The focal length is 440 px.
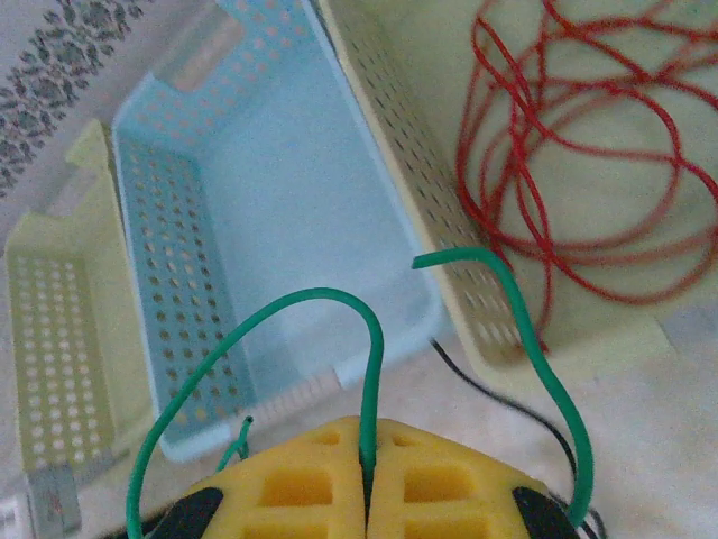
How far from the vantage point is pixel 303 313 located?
1.091ft

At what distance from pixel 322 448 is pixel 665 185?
22.3cm

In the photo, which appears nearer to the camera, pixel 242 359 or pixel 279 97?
pixel 242 359

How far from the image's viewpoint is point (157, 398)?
0.935 feet

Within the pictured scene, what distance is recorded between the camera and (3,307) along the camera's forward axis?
2.216 feet

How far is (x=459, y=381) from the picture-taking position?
262 millimetres

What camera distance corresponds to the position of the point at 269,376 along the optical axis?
0.34 meters

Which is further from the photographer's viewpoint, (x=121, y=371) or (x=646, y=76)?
(x=121, y=371)

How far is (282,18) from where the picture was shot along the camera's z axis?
1.115ft

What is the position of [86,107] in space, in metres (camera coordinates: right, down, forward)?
(-0.349, -0.214, 0.560)

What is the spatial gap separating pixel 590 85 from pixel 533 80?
33mm

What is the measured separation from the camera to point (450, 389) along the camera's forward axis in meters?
0.26

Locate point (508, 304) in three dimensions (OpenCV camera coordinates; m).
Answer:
(0.081, 0.016, 0.238)

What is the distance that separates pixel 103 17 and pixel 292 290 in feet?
1.29

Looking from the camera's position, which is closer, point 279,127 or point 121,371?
point 279,127

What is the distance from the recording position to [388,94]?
0.26 metres

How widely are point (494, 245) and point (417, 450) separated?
7.75 inches

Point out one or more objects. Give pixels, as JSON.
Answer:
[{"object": "green cable", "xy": [278, 304]}, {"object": "black cable", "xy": [494, 394]}]
